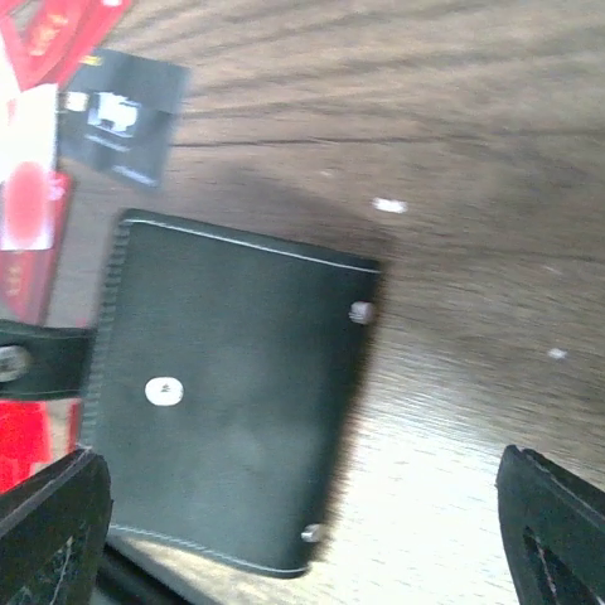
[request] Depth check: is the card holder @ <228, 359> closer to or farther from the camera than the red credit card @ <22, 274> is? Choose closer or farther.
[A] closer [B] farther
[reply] [A]
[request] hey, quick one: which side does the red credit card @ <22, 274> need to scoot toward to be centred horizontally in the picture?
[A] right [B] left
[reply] [A]
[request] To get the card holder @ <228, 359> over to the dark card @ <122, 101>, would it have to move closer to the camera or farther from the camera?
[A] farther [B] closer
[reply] [A]
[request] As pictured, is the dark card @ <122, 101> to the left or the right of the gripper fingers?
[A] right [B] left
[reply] [B]
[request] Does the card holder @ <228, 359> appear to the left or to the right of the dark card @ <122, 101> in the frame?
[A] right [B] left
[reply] [A]
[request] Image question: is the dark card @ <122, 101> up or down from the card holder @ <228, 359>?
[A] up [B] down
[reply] [A]
